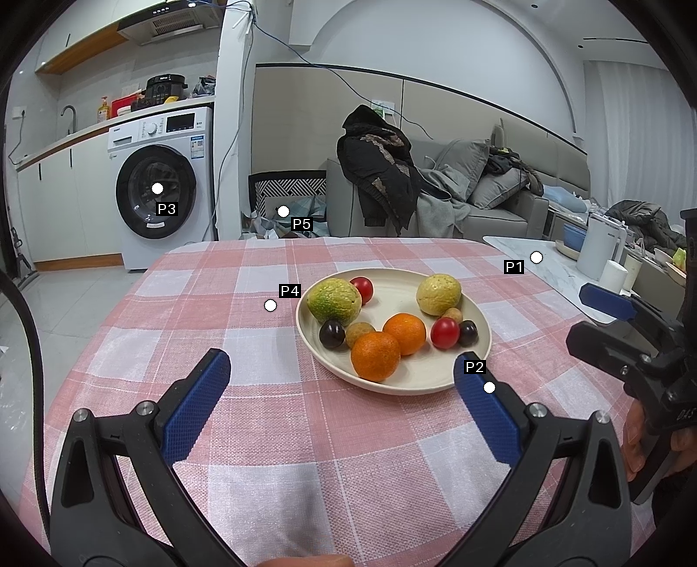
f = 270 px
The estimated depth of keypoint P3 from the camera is 49.3 inches.
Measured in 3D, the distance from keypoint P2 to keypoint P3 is 68.0 inches.
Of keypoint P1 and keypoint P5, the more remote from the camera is keypoint P5.
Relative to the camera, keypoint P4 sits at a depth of 13.5 inches.
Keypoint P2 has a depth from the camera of 3.1 inches.
